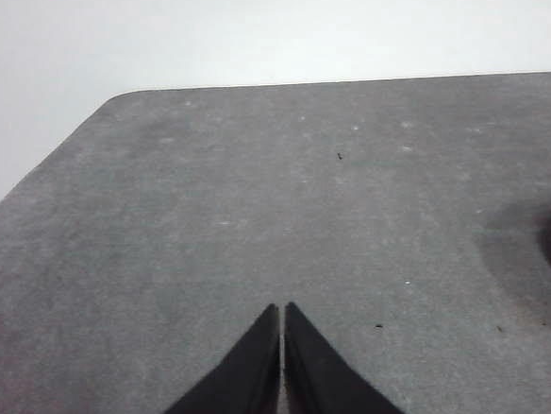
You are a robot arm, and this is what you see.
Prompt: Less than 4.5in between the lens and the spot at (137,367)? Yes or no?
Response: No.

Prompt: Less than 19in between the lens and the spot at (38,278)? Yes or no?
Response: Yes.

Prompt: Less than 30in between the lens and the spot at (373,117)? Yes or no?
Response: Yes.

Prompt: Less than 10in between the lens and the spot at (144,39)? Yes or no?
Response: No.

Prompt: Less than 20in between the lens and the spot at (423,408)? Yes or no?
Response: Yes.

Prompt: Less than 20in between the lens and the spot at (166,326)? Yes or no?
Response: Yes.

